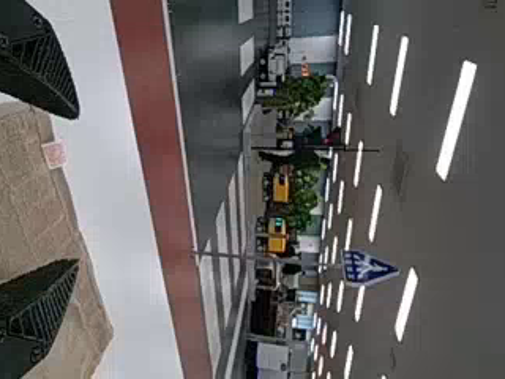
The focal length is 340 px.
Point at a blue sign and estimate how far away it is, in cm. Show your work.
Location: (368, 270)
Endpoints: (343, 269), (398, 269)
Size in the image = 398 − 343 = 55 px
Actual size ≈ 50.1 cm
Distance = focal length × actual size / size in the image = 340 × 50.1 / 55 = 309.7 cm
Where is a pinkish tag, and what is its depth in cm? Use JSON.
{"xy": [54, 147], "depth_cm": 33.5}
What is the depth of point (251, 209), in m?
8.375
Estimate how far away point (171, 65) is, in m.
2.978
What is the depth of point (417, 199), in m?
4.661
